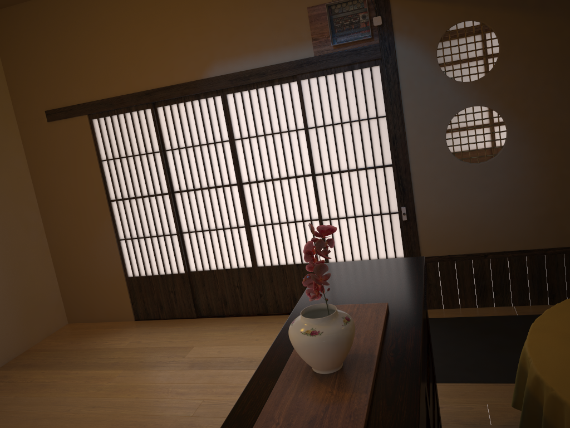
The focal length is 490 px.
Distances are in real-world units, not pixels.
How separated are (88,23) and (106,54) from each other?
311mm

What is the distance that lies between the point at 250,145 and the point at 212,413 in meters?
2.09

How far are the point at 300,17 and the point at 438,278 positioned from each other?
229cm

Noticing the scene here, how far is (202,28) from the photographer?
13.1ft

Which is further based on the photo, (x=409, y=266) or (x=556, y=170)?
(x=556, y=170)

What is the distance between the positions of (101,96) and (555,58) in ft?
11.9

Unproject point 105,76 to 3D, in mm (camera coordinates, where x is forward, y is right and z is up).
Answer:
(4332, -1576, 1079)

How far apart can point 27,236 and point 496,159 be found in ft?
13.7

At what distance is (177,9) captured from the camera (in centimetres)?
402

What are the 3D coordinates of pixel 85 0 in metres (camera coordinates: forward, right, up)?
(4.23, -1.71, 1.70)

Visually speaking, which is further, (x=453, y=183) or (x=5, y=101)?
(x=5, y=101)

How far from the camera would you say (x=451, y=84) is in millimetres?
3572

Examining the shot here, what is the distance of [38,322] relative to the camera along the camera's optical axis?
469 cm

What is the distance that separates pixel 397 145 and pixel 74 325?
3.60 m

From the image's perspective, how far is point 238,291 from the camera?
176 inches

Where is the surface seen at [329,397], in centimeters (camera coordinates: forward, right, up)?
(126, 11, -50)

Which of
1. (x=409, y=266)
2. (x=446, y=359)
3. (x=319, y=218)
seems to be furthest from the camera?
(x=319, y=218)

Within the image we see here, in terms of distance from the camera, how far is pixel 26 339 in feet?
14.9

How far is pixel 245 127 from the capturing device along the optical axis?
6.29 m

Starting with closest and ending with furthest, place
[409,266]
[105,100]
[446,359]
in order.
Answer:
1. [409,266]
2. [446,359]
3. [105,100]

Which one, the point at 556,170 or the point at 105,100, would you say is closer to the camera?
the point at 556,170

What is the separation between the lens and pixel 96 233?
471 cm

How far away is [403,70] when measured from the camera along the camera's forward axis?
3.64m
